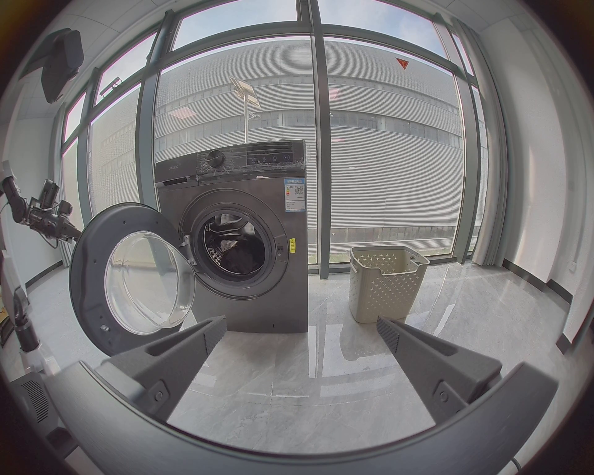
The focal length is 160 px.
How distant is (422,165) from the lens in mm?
1026

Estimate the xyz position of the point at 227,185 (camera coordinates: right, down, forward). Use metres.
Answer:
(-0.232, -0.173, 0.498)

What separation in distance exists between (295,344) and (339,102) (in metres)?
1.469

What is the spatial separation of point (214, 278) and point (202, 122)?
117.0cm

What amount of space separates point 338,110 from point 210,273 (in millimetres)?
1236

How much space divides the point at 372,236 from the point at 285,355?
3.348ft

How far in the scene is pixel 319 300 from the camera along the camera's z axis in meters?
0.961

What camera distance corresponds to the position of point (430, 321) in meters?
0.673

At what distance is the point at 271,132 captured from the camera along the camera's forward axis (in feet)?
3.289

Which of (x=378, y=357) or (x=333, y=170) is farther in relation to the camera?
(x=333, y=170)

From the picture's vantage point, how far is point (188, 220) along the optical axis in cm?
54.1

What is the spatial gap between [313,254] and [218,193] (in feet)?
2.894

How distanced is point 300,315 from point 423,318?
0.711m

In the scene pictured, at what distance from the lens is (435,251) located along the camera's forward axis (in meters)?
1.271

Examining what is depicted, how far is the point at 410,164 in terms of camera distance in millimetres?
1027

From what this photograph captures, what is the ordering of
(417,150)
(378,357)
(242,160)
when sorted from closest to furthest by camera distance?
(242,160) → (378,357) → (417,150)

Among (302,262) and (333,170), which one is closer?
(302,262)

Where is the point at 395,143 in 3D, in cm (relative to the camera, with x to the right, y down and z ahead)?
(73.2, -70.1, 97.7)

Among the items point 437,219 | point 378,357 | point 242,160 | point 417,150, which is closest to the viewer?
point 242,160

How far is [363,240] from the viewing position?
1205 millimetres

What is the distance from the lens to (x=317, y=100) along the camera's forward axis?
834 millimetres

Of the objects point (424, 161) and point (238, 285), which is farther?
point (424, 161)

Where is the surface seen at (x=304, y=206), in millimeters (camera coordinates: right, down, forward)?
(25, -101, 525)
